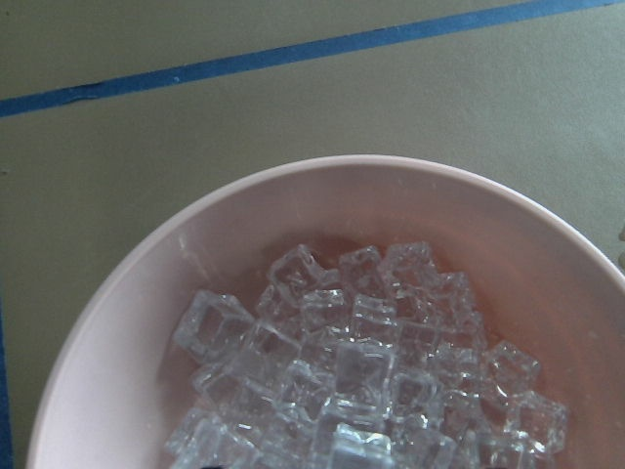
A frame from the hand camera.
From this vantage point, how far off is the ice @ (213,326)?
A: 195 millimeters B: 367 millimeters
Answer:
A
Judging by the image, how wide do you think the ice @ (213,326) is?
A: 16 millimeters B: 27 millimeters
Answer:
B
